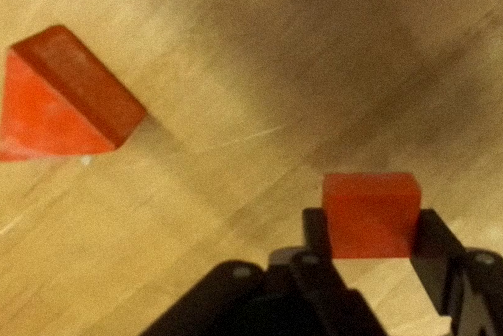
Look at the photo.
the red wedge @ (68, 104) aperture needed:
47 millimetres
